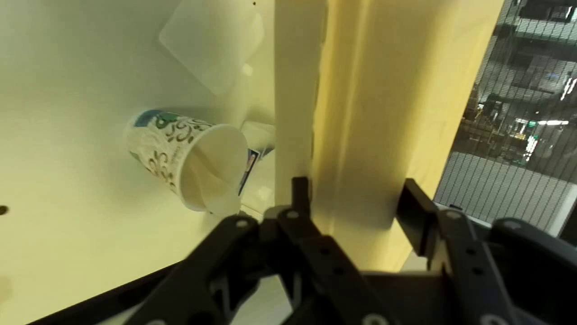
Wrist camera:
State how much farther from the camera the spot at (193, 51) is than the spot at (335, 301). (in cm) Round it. 31
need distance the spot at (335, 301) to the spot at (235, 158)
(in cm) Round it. 29
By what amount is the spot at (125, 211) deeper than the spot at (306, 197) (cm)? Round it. 24
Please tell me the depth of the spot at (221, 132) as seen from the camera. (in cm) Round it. 32
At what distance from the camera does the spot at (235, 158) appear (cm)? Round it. 35
